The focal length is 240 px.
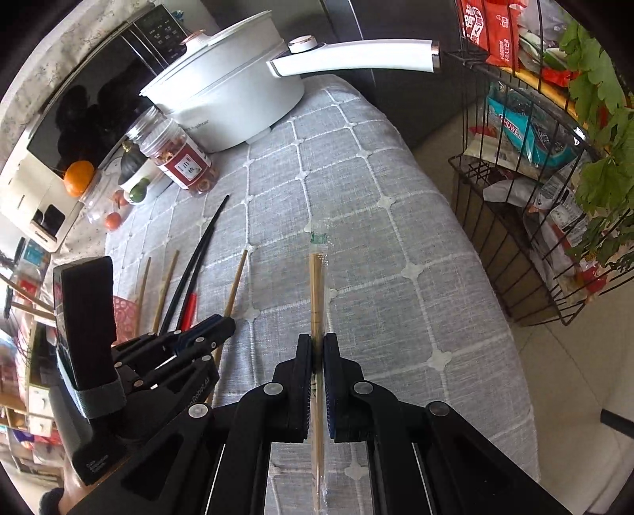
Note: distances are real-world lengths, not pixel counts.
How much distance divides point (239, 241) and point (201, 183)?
0.130 metres

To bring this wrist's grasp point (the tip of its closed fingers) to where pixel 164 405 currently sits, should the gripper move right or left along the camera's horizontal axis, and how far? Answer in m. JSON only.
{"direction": "left", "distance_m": 0.079}

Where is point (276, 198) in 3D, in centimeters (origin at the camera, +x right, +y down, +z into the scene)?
(-4.6, -8.7, 25.4)

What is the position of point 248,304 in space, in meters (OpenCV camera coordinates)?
(-0.065, 0.023, 0.219)

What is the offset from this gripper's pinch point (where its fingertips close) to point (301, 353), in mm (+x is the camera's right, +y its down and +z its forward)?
(-9, -4, -27)

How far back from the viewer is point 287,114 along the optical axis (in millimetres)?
316

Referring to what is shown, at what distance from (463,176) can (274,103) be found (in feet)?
0.985

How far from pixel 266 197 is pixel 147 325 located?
226 mm

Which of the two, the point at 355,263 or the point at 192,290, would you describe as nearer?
the point at 355,263

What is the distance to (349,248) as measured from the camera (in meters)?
0.204

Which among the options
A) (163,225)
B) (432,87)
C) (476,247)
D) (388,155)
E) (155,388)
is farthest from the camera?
(432,87)

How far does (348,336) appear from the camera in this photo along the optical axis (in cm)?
17.8

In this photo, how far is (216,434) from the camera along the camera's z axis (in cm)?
6.4

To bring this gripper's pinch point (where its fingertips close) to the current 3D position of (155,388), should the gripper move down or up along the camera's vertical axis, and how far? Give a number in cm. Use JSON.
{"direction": "down", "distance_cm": 2.5}

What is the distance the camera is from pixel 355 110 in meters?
0.273

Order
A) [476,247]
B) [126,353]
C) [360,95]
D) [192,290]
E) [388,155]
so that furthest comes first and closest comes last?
[476,247], [360,95], [192,290], [388,155], [126,353]

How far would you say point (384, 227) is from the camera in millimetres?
200

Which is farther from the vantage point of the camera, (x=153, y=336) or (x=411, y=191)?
(x=411, y=191)

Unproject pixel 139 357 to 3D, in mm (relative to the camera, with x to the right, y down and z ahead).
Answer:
(-135, 59, 140)

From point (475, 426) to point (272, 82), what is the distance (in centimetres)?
42.4

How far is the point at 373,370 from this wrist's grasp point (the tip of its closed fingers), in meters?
0.058

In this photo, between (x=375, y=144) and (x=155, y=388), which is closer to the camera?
(x=155, y=388)

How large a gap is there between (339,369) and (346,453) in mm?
105

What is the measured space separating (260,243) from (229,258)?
40mm

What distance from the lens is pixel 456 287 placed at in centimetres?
16.1

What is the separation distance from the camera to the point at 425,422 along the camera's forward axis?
64 millimetres

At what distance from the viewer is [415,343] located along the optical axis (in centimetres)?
15.8
